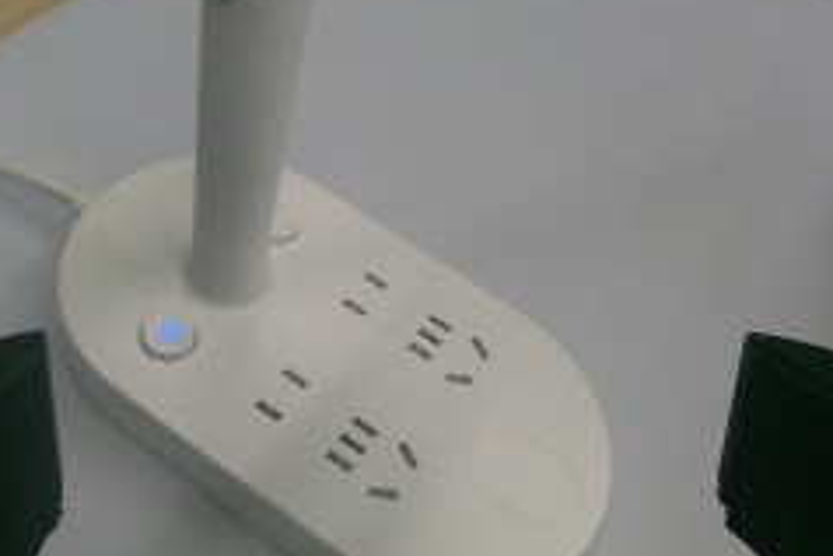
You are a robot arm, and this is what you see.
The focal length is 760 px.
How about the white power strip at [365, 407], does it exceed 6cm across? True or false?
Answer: True
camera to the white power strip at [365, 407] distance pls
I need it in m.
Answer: 0.22m
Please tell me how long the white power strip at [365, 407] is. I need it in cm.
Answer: 17cm
